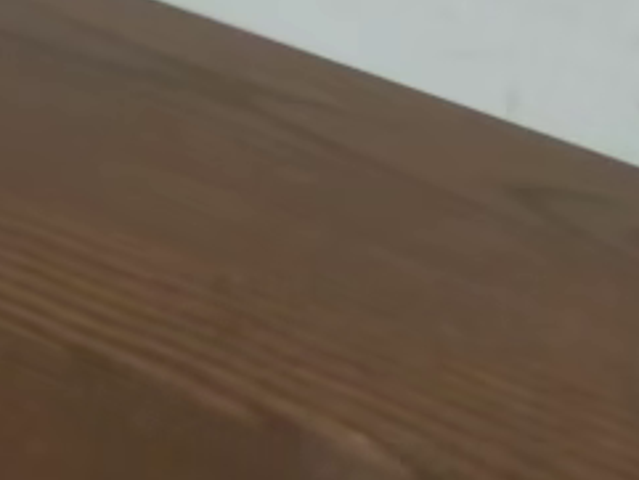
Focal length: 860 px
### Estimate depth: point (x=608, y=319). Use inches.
17

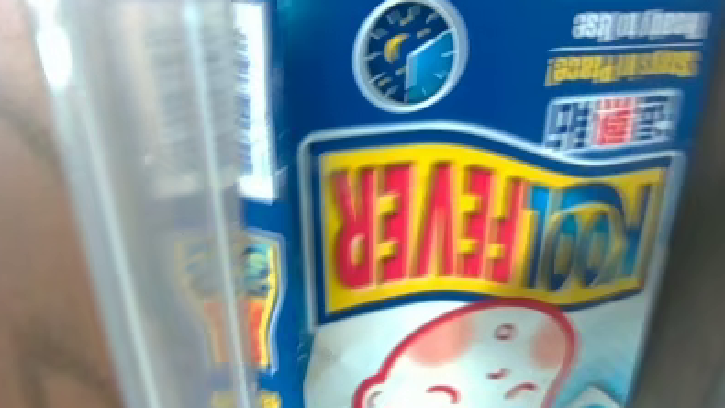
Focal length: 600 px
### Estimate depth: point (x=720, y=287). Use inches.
7

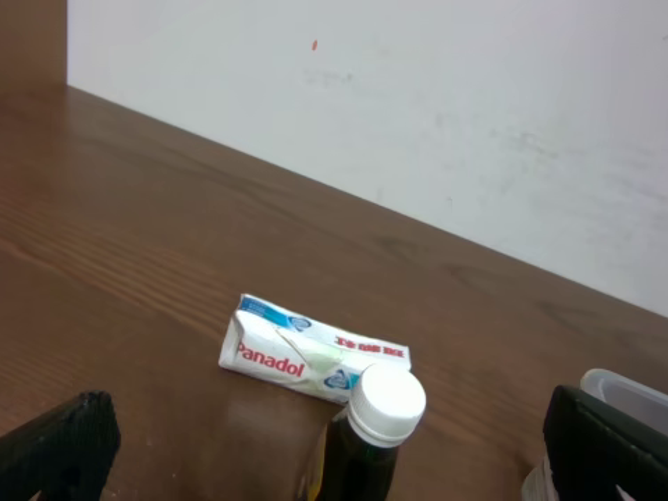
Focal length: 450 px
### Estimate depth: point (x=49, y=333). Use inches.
12

